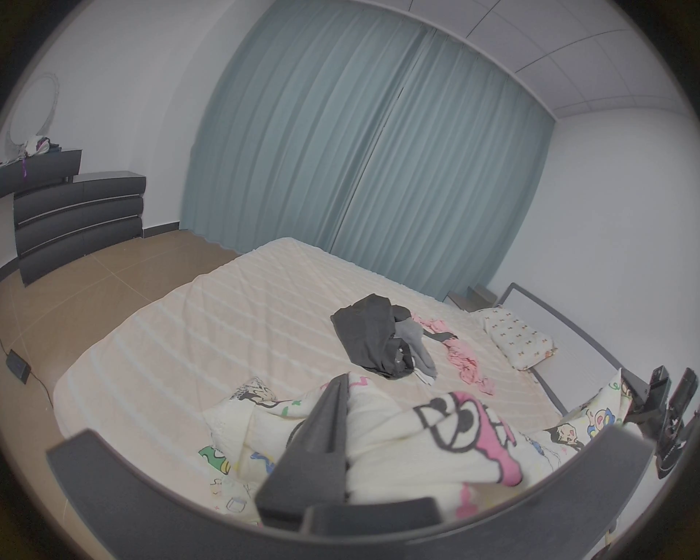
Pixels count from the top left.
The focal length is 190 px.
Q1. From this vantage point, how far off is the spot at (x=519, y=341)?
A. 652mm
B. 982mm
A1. B. 982mm

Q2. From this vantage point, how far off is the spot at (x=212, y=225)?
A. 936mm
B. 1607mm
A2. B. 1607mm

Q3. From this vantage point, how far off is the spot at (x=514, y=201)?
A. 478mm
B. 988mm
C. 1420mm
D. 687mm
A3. C. 1420mm

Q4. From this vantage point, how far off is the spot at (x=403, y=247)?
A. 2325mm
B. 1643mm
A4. B. 1643mm

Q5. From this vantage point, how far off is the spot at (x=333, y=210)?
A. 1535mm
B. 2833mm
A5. A. 1535mm

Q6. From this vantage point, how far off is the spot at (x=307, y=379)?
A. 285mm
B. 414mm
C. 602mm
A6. B. 414mm

